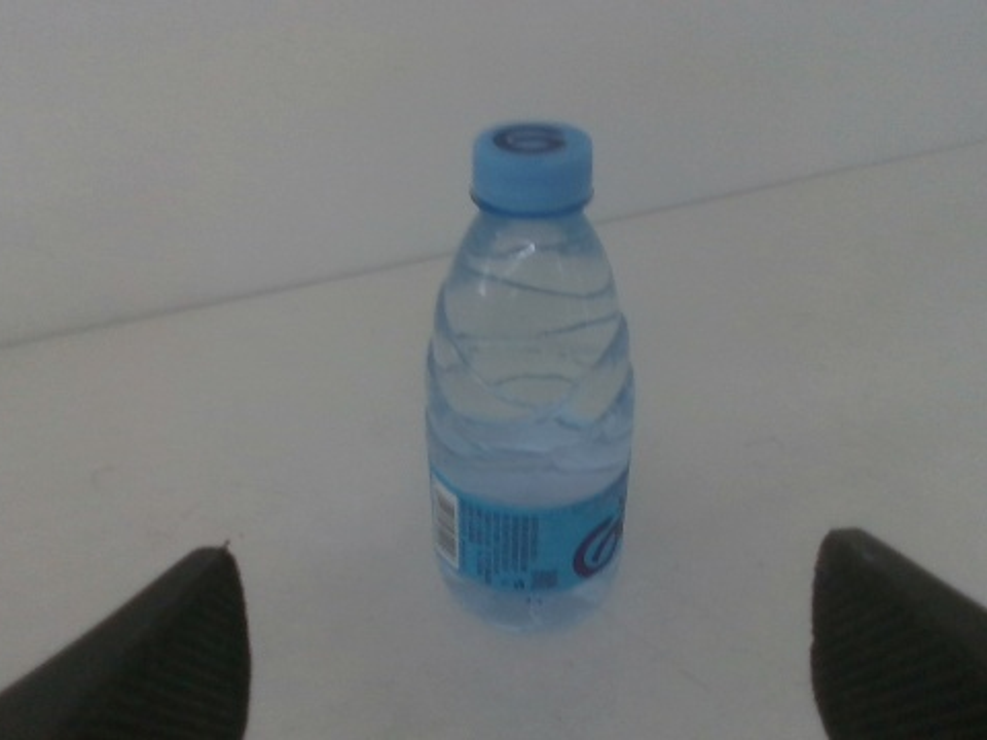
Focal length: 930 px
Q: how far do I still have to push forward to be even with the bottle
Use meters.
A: 0.137 m
